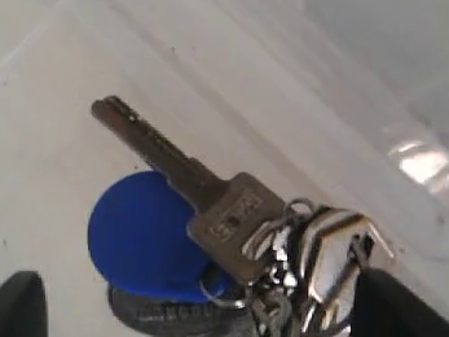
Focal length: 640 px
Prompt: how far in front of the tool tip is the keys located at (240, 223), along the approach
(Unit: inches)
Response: 1.3 in from the fingertips.

